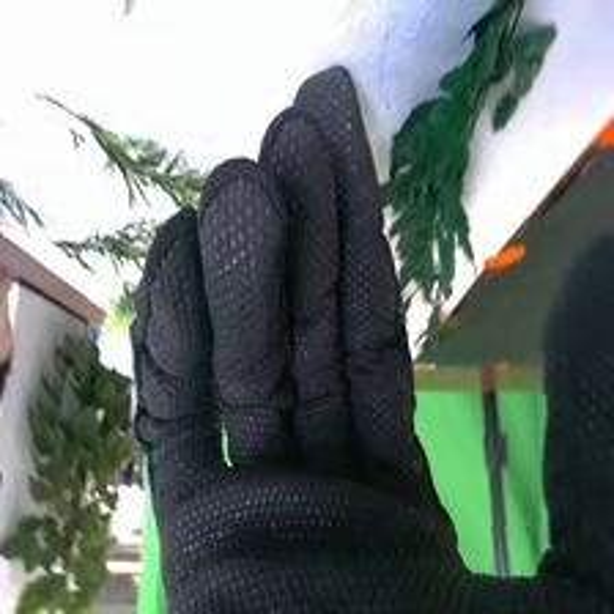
- I'm trying to figure out if the spot at <78, 544> or the spot at <478, 500> is closer to the camera. Which?
- the spot at <478, 500>
- Give me the depth of the spot at <78, 437>.
- 248 centimeters
- I'd like the distance from the camera to the spot at <37, 412>.
- 246 centimeters
